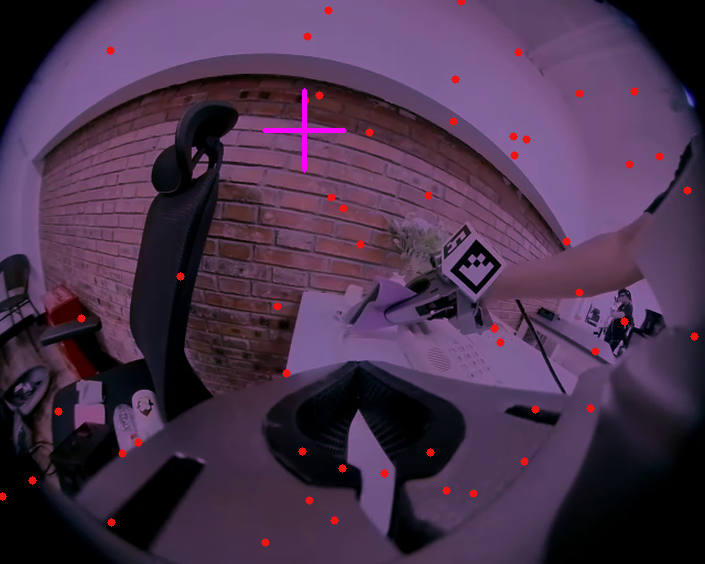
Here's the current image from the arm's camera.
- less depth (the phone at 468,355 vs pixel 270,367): phone at 468,355
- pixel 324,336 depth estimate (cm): 32.4
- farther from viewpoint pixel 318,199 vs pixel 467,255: pixel 318,199
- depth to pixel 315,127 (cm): 40.1
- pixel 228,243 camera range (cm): 44.6
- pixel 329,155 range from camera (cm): 44.0
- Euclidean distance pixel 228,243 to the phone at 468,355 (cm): 68.9
